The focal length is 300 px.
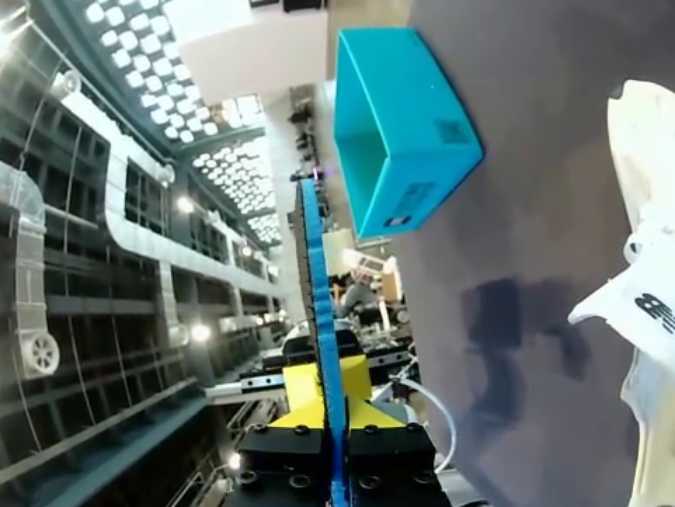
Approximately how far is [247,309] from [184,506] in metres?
5.741

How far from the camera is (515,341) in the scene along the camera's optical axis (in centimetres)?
35.0

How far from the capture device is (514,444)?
340 mm

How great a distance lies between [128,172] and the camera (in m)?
5.256

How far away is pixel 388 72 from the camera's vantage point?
14.97 inches

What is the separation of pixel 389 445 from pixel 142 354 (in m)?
6.657

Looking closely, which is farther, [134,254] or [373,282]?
[134,254]

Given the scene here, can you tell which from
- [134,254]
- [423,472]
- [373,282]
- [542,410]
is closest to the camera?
[423,472]

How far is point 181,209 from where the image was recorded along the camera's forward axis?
23.206 ft

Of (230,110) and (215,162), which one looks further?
(215,162)

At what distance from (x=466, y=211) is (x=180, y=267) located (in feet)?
24.369

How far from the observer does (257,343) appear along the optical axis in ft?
26.458

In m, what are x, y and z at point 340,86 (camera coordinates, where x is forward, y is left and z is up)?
(0.556, -0.006, 0.356)

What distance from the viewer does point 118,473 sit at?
283.1 cm

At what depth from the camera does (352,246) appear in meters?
2.939

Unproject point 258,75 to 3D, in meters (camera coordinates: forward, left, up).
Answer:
(4.929, 1.521, 3.562)

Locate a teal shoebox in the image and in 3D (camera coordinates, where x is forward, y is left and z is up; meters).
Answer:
[403, 125], at (0.352, -0.084, 0.167)

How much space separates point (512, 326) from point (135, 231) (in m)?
6.674
